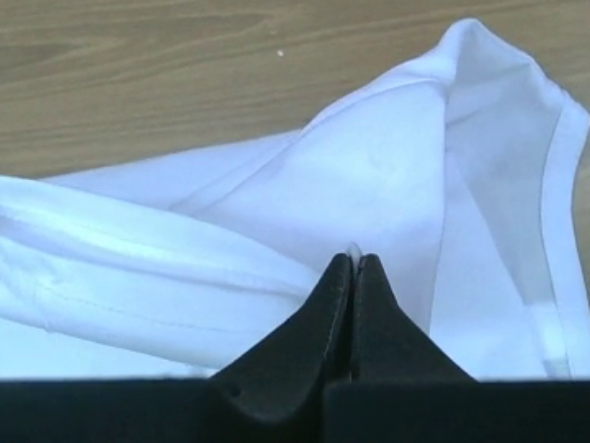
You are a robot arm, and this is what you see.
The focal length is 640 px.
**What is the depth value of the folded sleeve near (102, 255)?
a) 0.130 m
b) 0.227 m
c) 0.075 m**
b

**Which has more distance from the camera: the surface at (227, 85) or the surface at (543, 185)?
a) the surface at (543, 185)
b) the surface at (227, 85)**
b

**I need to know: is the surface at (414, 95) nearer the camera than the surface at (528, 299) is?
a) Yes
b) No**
a

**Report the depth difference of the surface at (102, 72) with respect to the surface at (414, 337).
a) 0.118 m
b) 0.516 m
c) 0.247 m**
c

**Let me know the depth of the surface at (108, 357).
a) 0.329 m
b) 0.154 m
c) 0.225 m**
a

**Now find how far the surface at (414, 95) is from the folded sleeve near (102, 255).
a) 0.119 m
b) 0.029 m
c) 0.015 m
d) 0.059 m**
a

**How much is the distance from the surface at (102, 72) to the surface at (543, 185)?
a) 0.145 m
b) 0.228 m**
b

